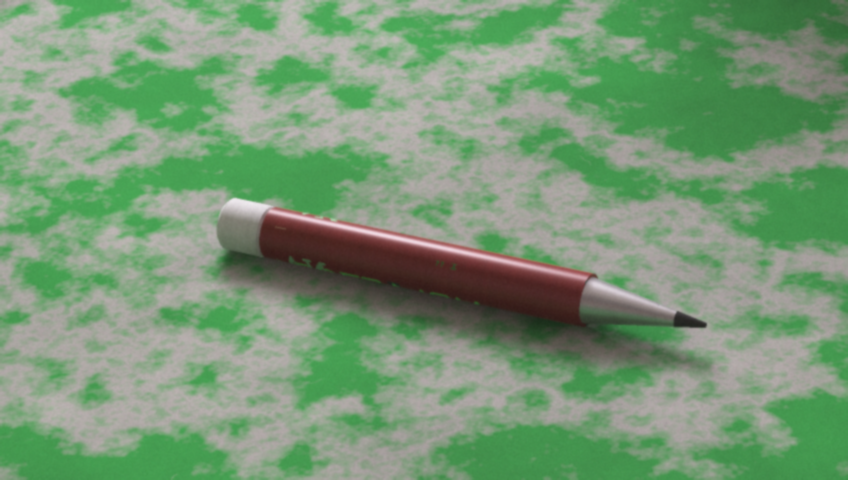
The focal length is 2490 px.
What is the distance between the marker at pixel [438, 268] and pixel [113, 62], measured point to point? Use mm. Just the number.
174
Find the real distance, not the image one, between pixel [618, 304] and pixel [355, 249]. Use mm. Just the number.
71
Roughly how much farther back than pixel [443, 348] is pixel [113, 62]? Use mm. Just the number.
142
